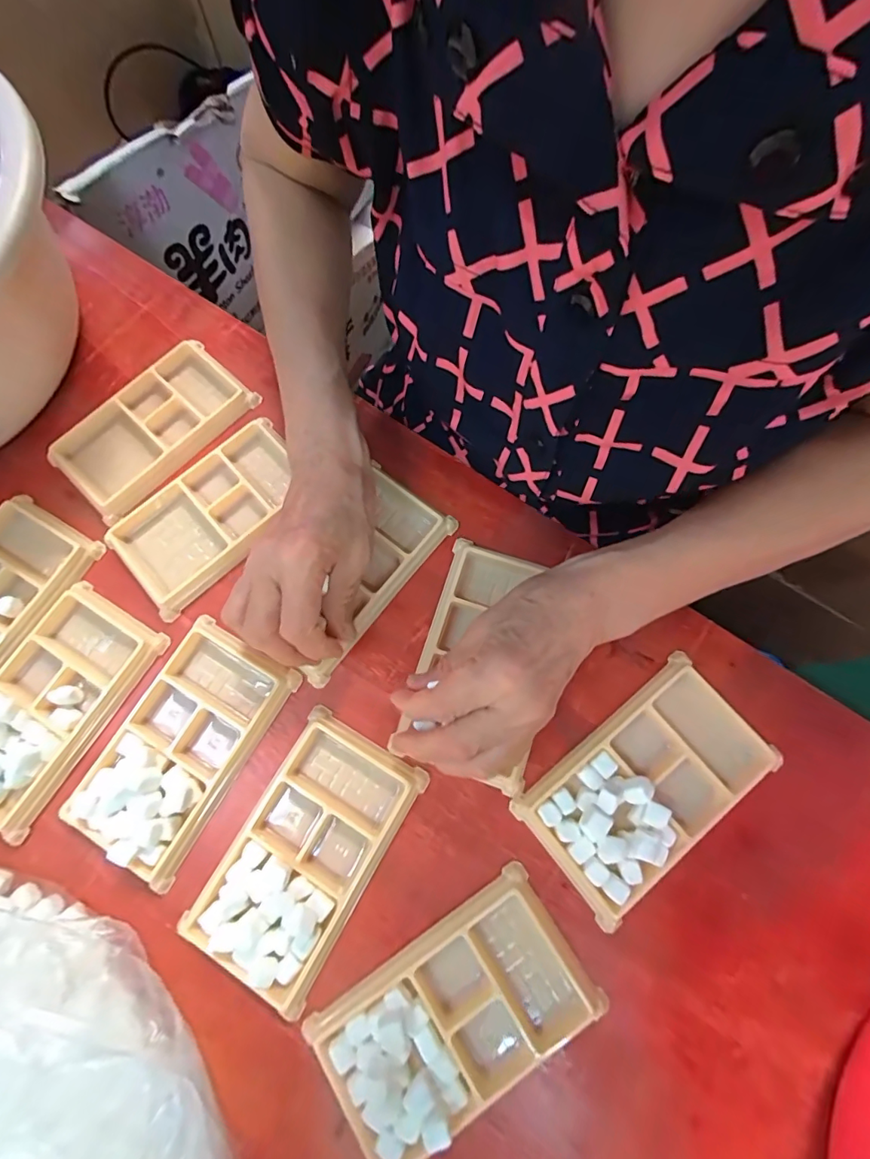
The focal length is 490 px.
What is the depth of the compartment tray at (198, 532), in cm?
33.8
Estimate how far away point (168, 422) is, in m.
0.347
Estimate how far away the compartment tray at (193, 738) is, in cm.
28.8
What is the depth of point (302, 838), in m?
0.261
